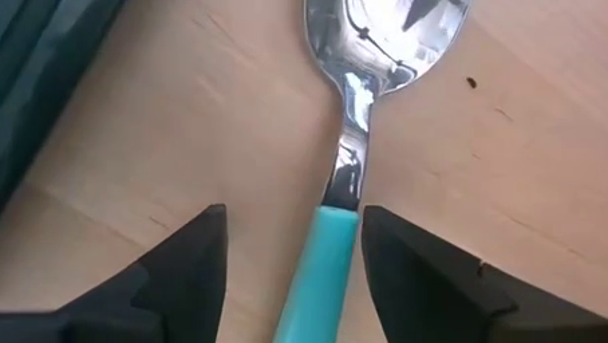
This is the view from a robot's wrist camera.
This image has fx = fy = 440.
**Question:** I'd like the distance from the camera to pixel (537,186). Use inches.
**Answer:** 4.5 inches

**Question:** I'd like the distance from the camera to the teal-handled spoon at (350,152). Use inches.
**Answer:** 4.1 inches

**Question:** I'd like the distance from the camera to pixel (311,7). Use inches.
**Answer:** 3.8 inches

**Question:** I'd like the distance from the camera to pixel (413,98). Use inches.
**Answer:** 4.0 inches

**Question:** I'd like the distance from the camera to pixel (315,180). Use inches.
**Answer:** 4.2 inches

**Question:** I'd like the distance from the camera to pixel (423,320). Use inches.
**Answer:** 3.0 inches

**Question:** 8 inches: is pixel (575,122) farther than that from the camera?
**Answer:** no

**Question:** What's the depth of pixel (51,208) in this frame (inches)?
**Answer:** 3.6 inches

